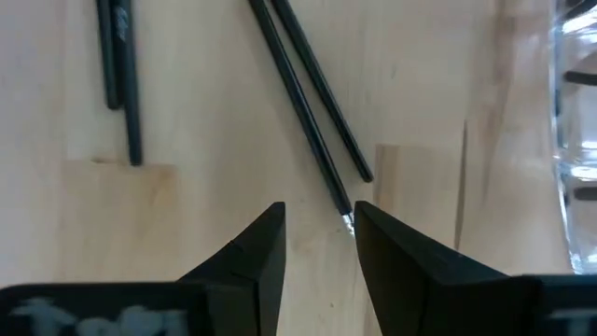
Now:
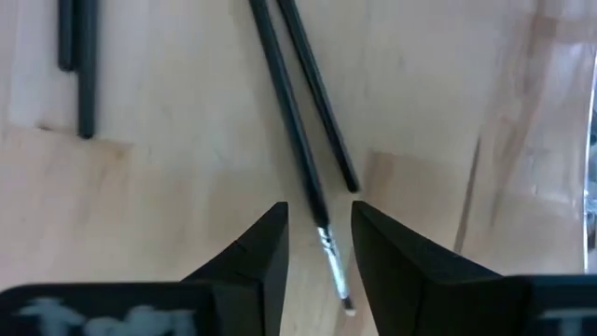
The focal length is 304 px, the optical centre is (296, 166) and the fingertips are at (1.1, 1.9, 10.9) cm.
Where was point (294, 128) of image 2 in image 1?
[314, 136]
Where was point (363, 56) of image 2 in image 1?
[363, 67]
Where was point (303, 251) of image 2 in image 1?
[331, 237]
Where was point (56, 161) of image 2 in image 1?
[112, 189]
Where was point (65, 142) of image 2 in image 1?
[118, 170]
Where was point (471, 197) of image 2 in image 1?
[465, 173]
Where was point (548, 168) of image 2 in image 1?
[524, 141]
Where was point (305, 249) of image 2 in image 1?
[333, 235]
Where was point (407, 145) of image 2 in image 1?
[408, 136]
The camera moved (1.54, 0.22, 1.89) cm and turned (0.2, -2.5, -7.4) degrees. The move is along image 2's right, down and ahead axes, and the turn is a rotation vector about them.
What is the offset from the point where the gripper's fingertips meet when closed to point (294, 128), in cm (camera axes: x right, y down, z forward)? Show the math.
In image 1: (314, 136)
Lens distortion: small
With the camera's turn undone = (314, 136) rotated by (-0.2, 2.5, 7.4) degrees = (331, 140)
Disparity in x = 331 - 294 = 37 px
Pixels from centre = 331 - 296 = 35 px
Depth = (focal length * move right - pixels from centre * move ahead) / disparity = (304 * 1.54 - 35 * 1.89) / 37 = (468.16 - 66.15) / 37 = 402.01 / 37 = 10.9 cm
Right of the camera = (x - centre x) * depth / focal length = (294 - 296) * 10.9 / 304 = -0.1 cm
Down from the camera = (y - centre y) * depth / focal length = (128 - 166) * 10.9 / 304 = -1.4 cm
From the fingertips = (right, down, depth) - fingertips = (-0.1, -1.4, 10.9) - (1.1, 1.9, 10.9) = (-1.2, -3.3, 0.0) cm
Between the fingers? no
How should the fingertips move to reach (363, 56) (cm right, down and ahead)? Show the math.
In image 1: (363, 67)
Lens distortion: small
With the camera's turn undone = (363, 67) rotated by (-0.2, 2.5, 7.4) degrees = (389, 77)
Disparity in x = 389 - 363 = 26 px
Pixels from centre = 389 - 296 = 93 px
Depth = (focal length * move right - pixels from centre * move ahead) / disparity = (304 * 1.54 - 93 * 1.89) / 26 = (468.16 - 175.77) / 26 = 292.39 / 26 = 11.2 cm
Right of the camera = (x - centre x) * depth / focal length = (363 - 296) * 11.2 / 304 = 2.5 cm
Down from the camera = (y - centre y) * depth / focal length = (56 - 166) * 11.2 / 304 = -4.1 cm
From the fingertips = (right, down, depth) - fingertips = (2.5, -4.1, 11.2) - (1.1, 1.9, 10.9) = (1.4, -6.0, 0.3) cm
Between the fingers? no
